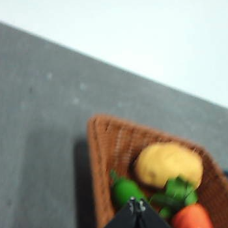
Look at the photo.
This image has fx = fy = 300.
<question>can u tell if the green vegetable seen at [127, 191] is left or right of gripper</question>
<answer>left</answer>
<question>Would moving the gripper 37 cm in its pointing direction leave it still before the yellow-brown potato seen at [168, 164]? True or false?</question>
<answer>false</answer>
<question>How far is it, along the gripper's heading, from the fingertips to the green vegetable seen at [127, 191] (cm)?</question>
<answer>17.0</answer>
